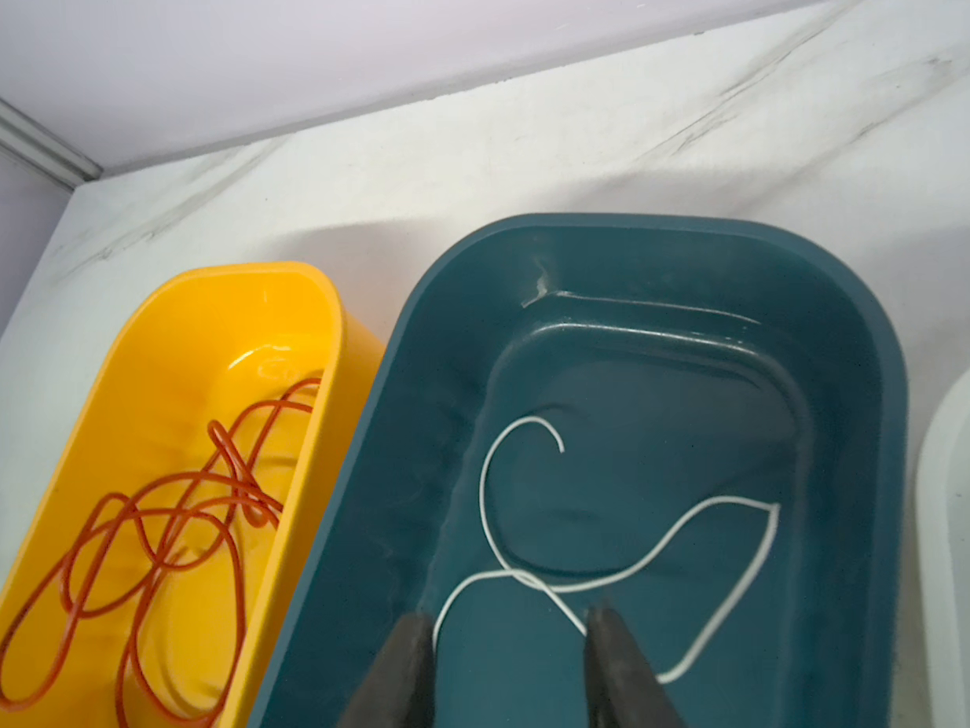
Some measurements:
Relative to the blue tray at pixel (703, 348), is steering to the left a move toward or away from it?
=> away from
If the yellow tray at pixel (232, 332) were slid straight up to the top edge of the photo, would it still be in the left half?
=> yes
